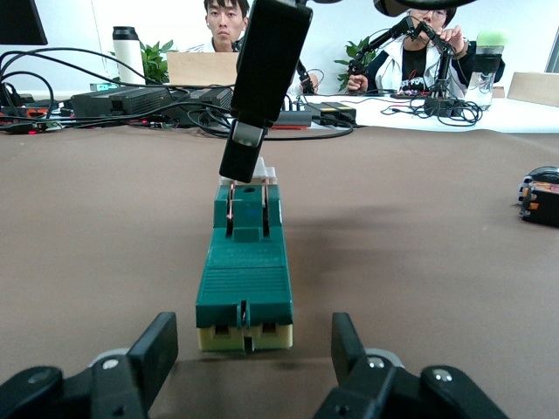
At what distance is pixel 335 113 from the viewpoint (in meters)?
0.724

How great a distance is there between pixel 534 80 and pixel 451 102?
2.094 feet

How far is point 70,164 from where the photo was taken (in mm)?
433

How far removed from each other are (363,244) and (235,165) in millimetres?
113

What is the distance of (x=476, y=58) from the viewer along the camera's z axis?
0.938m

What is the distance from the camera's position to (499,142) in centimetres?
56.6

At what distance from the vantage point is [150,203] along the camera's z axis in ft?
1.053

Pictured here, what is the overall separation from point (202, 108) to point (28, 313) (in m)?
0.525

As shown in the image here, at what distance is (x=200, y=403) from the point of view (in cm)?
13.6

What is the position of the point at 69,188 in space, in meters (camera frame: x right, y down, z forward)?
(-0.225, -0.027, 0.355)

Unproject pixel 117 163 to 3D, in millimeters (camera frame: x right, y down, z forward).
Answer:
(-215, -65, 439)

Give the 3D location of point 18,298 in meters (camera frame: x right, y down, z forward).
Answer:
(-0.152, 0.049, 0.194)

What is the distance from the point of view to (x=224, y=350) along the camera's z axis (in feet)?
0.521

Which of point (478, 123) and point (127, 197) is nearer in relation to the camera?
point (127, 197)

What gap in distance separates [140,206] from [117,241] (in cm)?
6.5

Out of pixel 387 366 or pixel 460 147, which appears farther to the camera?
pixel 460 147

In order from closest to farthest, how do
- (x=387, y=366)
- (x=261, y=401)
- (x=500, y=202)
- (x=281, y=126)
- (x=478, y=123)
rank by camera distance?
1. (x=387, y=366)
2. (x=261, y=401)
3. (x=500, y=202)
4. (x=281, y=126)
5. (x=478, y=123)

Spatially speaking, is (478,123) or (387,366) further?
(478,123)

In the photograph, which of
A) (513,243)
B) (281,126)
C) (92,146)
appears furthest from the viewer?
(281,126)

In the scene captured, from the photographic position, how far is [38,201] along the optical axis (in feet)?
1.059

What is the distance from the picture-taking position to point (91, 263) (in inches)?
8.98

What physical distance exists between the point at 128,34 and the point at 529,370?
3.639 feet

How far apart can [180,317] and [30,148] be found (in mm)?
482
